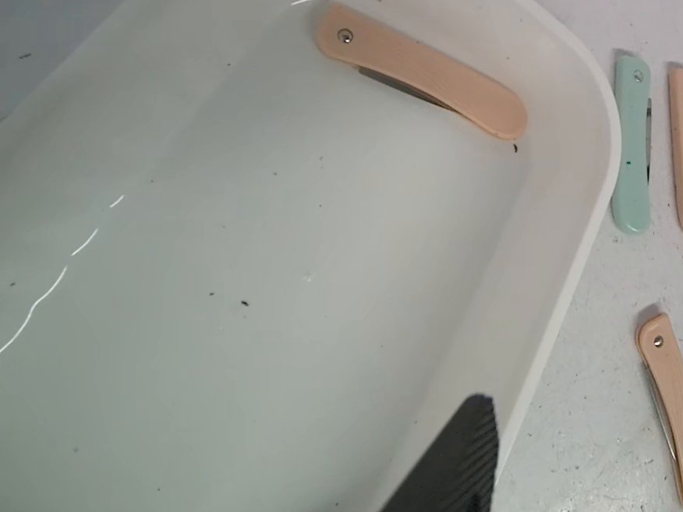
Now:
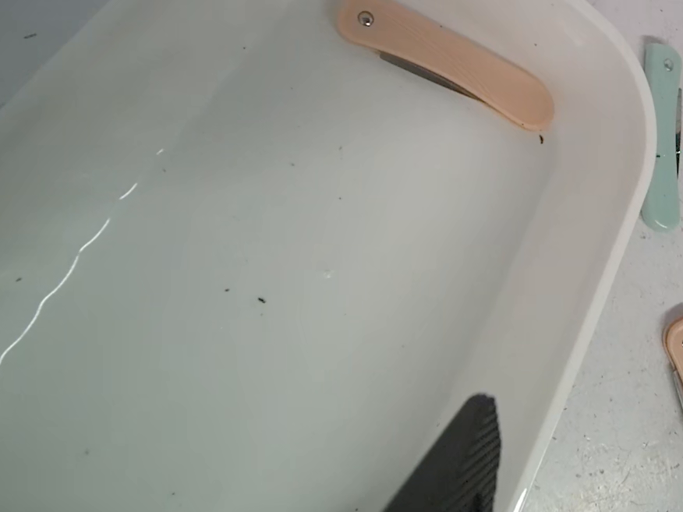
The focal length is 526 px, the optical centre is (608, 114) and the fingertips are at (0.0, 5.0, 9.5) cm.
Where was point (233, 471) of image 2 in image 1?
[218, 467]
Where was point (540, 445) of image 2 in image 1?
[513, 441]
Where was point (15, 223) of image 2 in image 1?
[9, 231]
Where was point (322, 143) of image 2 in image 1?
[303, 153]
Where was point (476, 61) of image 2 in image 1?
[452, 74]
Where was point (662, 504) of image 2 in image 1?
[636, 498]
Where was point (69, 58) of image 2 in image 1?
[65, 74]
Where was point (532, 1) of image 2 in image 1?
[503, 17]
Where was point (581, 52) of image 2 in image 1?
[551, 65]
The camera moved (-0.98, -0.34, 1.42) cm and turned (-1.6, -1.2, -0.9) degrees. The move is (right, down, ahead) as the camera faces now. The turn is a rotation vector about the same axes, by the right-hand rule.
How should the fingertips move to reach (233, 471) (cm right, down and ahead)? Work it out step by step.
Same point in image 1: (218, 467)
Lens distortion: small
Corrected for the turn = (218, 467) rotated by (1.6, 1.2, 0.9) degrees = (236, 435)
Parallax in y = 435 − 471 = -36 px
Pixels from centre = 435 − 114 = 321 px
Depth = (focal length × move down − pixels from centre × move ahead) / parallax = (526 × (-0.34) − 321 × 1.42) / (-36) = (-178.84 − 455.82) / (-36) = -634.66 / (-36) = 17.6 cm
Right of the camera ≈ -12.6 cm
Down from the camera ≈ 11.2 cm
Offset = (right, down, depth) − fingertips = (-12.6, 11.2, 17.6) − (0.0, 5.0, 9.5) = (-12.6, 6.2, 8.1) cm
If I closed now, would that point be between the fingertips? no
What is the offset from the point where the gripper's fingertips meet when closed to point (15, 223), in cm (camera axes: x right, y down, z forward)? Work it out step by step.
Same point in image 1: (9, 231)
Lens distortion: small
Corrected for the turn = (9, 231) rotated by (1.6, 1.2, 0.9) degrees = (35, 204)
Parallax in x = 35 − 15 = 20 px
Pixels from centre = 35 − 608 = -573 px
Depth = (focal length × move right − pixels from centre × move ahead) / parallax = (526 × (-0.98) − (-573) × 1.42) / 20 = (-515.48 − (-813.66)) / 20 = 298.18 / 20 = 14.9 cm
Right of the camera ≈ -16.9 cm
Down from the camera ≈ 2.9 cm
Offset = (right, down, depth) − fingertips = (-16.9, 2.9, 14.9) − (0.0, 5.0, 9.5) = (-16.9, -2.1, 5.4) cm
If I closed now, would that point be between the fingertips? no
